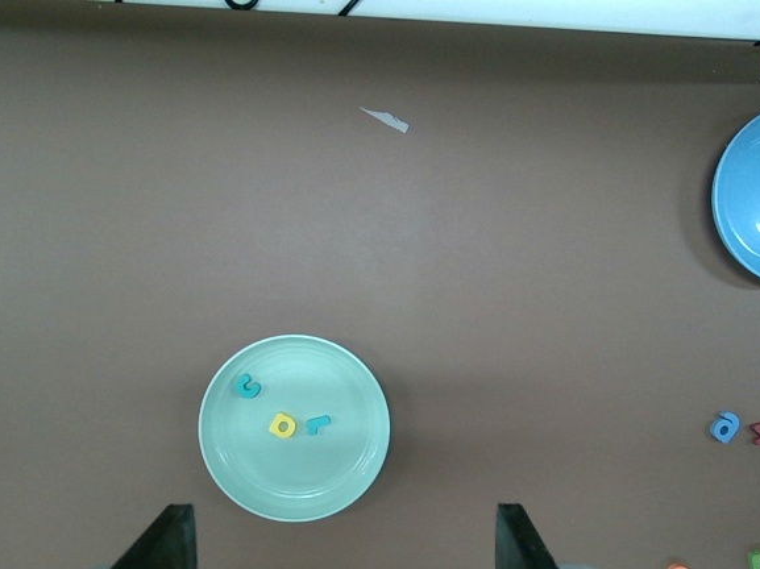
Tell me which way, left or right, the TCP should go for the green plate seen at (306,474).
Left.
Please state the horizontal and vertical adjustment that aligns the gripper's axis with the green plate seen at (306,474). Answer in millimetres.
70 millimetres left and 138 millimetres down.
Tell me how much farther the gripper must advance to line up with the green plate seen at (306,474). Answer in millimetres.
About 379 millimetres.
